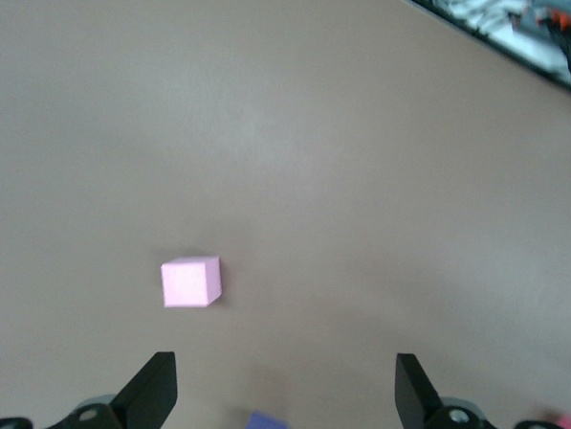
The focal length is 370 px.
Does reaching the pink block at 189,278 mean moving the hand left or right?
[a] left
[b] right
[a]
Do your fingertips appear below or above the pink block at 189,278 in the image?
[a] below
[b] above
[a]
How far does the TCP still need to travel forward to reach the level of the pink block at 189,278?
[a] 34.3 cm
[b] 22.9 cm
[a]
